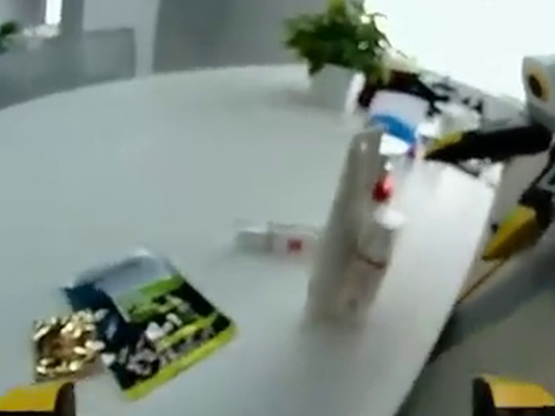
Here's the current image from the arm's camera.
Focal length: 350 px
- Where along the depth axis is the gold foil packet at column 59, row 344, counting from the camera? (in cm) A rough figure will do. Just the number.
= 24
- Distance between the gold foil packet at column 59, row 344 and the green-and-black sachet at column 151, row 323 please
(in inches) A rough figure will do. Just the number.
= 4
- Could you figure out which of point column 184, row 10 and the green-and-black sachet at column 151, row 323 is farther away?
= point column 184, row 10
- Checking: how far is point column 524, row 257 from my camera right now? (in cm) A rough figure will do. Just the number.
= 29
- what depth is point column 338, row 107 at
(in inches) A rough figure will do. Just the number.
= 42
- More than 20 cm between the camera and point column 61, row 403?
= No.
